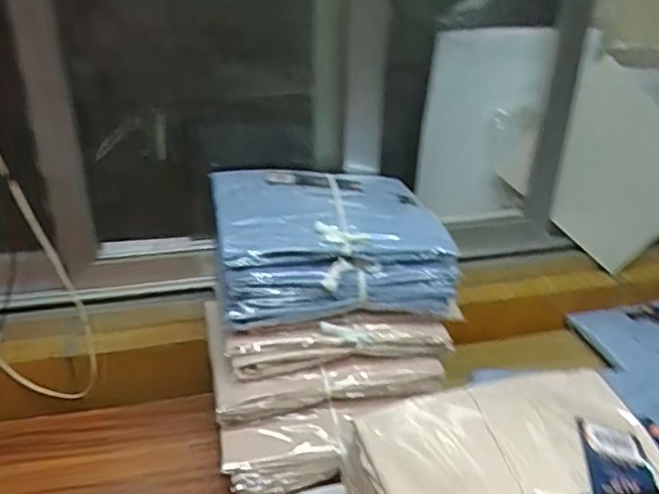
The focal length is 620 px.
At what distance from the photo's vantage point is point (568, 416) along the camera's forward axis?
44.7 centimetres

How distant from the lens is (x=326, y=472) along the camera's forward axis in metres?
0.672

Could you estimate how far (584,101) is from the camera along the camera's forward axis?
0.914m

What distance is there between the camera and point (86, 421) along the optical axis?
787 mm

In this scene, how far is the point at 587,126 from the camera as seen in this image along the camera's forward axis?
3.148 feet

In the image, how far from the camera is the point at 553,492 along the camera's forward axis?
37.8cm

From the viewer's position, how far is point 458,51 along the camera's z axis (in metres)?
0.800

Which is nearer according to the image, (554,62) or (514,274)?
(554,62)

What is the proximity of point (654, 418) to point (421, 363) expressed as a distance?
0.258 meters

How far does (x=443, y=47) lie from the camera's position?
2.590 feet

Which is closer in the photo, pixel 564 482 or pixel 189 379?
pixel 564 482

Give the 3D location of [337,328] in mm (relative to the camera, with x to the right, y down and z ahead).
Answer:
(9, 90, 688)

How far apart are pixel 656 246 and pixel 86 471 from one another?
892 mm

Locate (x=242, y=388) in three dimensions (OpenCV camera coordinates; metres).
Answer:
(-0.094, 0.152, 0.671)

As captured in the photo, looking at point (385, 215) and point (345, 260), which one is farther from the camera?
point (385, 215)

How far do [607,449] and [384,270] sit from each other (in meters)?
0.316

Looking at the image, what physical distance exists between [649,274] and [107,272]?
0.839m

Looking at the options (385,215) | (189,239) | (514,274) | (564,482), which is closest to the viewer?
(564,482)

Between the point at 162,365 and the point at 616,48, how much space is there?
0.768m

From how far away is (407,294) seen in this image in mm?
698

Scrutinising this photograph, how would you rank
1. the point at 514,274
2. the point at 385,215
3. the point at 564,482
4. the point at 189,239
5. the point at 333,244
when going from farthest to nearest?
the point at 514,274 → the point at 189,239 → the point at 385,215 → the point at 333,244 → the point at 564,482

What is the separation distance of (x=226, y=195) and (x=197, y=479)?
0.333 m

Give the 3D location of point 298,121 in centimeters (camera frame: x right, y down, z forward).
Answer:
(-5.4, -21.6, 107.2)
